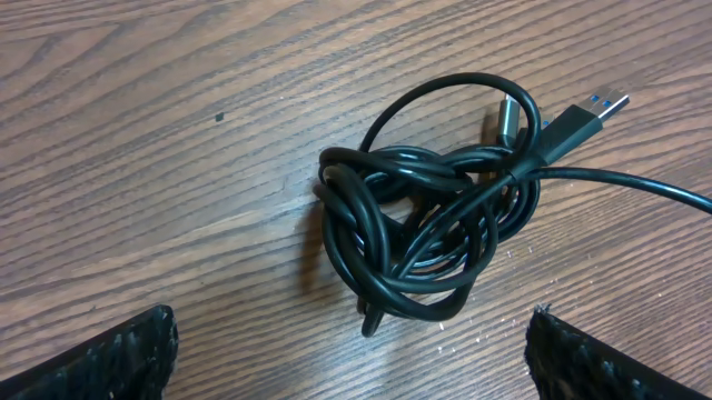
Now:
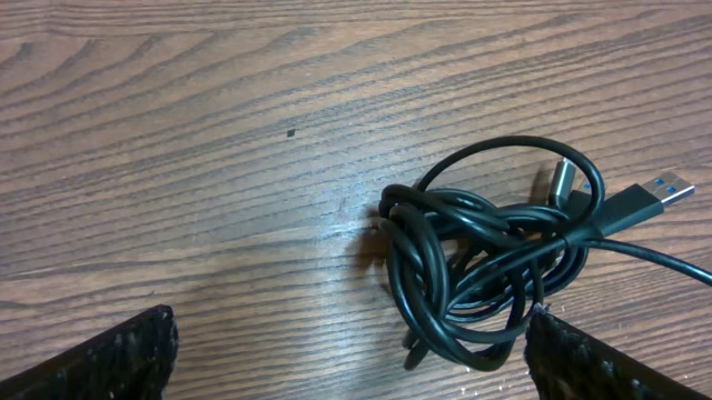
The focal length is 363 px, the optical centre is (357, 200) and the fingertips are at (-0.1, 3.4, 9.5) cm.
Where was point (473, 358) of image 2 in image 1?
[427, 310]
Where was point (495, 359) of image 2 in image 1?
[452, 305]
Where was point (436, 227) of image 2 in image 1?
[383, 186]
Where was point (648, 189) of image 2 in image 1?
[584, 107]
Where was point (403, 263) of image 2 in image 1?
[337, 225]
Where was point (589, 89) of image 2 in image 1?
[525, 25]
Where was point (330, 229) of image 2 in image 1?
[277, 209]
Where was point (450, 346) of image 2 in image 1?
[396, 301]
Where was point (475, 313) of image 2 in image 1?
[437, 269]
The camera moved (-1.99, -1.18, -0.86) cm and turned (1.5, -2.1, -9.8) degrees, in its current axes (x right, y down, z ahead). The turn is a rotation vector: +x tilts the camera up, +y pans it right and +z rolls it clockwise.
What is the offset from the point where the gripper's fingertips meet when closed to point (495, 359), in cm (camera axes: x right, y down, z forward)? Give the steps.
Match in image 1: (452, 305)
Lens distortion: small
Corrected for the turn = (452, 305) rotated by (-1.5, 2.1, 9.8) degrees = (447, 332)
Disparity in x = 447 − 495 = -48 px
Pixels from centre = 447 − 357 = 90 px
Depth = (focal length × move right − pixels from centre × move ahead) / disparity = (363 × (-1.99) − 90 × (-0.86)) / (-48) = (-722.37 − (-77.4)) / (-48) = -644.97 / (-48) = 13.4 cm
Right of the camera = (x − centre x) × depth / focal length = (495 − 357) × 13.4 / 363 = 5.1 cm
Down from the camera = (y − centre y) × depth / focal length = (359 − 200) × 13.4 / 363 = 5.9 cm
Offset = (right, down, depth) − fingertips = (5.1, 5.9, 13.4) − (-0.1, 3.4, 9.5) = (5.2, 2.5, 3.9) cm
Is that point where the fingertips would close? no
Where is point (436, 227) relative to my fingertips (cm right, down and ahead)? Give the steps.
Match in image 1: (383, 186)
Lens distortion: small
Corrected for the turn = (383, 186) rotated by (-1.5, 2.1, 9.8) degrees = (398, 201)
Disparity in x = 398 − 436 = -38 px
Pixels from centre = 398 − 357 = 41 px
Depth = (focal length × move right − pixels from centre × move ahead) / disparity = (363 × (-1.99) − 41 × (-0.86)) / (-38) = (-722.37 − (-35.26)) / (-38) = -687.11 / (-38) = 18.1 cm
Right of the camera = (x − centre x) × depth / focal length = (436 − 357) × 18.1 / 363 = 3.9 cm
Down from the camera = (y − centre y) × depth / focal length = (227 − 200) × 18.1 / 363 = 1.3 cm
Offset = (right, down, depth) − fingertips = (3.9, 1.3, 18.1) − (-0.1, 3.4, 9.5) = (4.0, -2.1, 8.6) cm
Is that point where the fingertips would close? no
